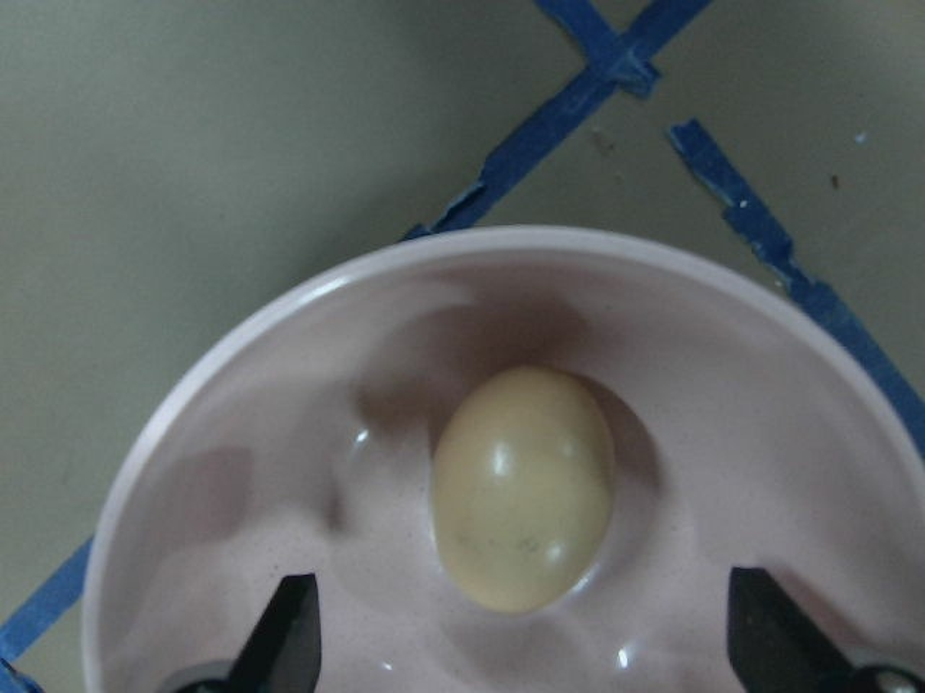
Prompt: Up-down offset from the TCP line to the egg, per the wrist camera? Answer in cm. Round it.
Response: 3 cm up

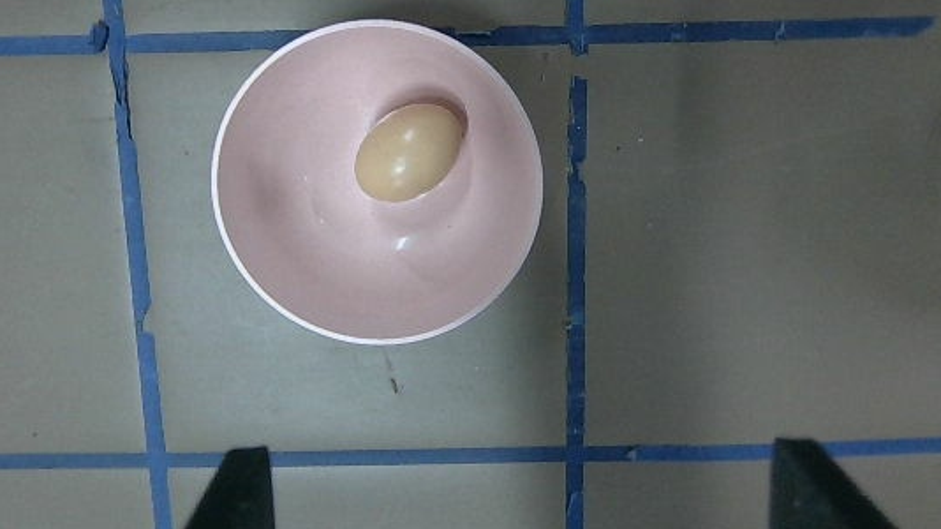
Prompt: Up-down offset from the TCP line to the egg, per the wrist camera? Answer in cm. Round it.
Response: 4 cm up

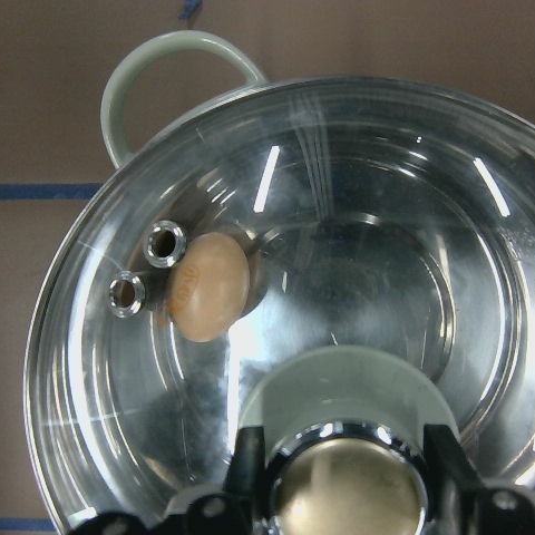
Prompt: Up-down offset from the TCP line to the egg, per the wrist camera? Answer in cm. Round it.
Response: 4 cm up

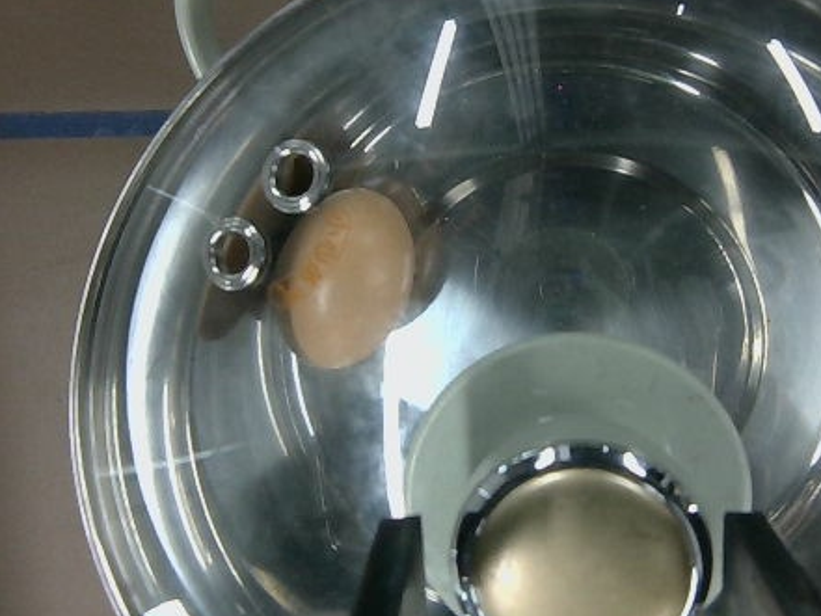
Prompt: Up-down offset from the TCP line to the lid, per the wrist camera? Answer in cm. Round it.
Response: 7 cm up

